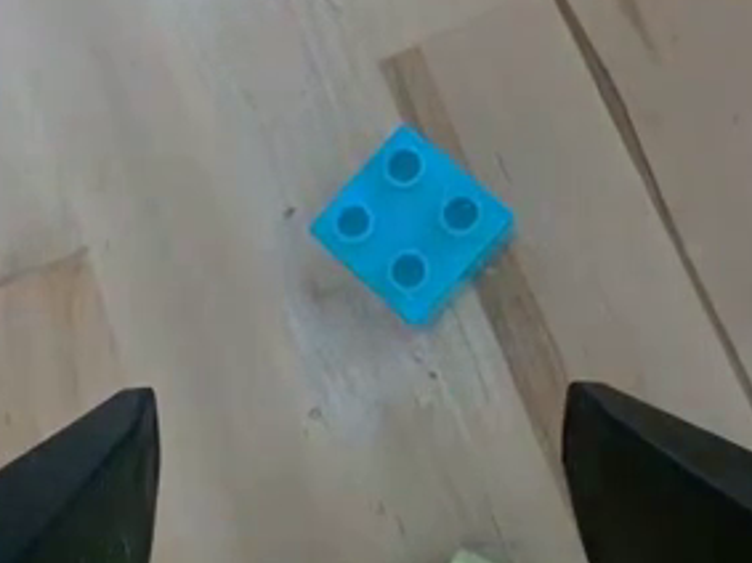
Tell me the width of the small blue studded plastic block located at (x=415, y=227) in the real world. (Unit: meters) 0.033 m.
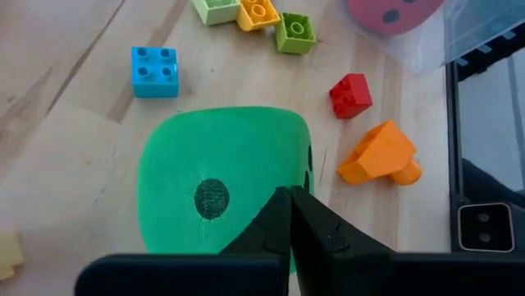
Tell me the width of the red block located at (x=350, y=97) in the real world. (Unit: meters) 0.036 m.
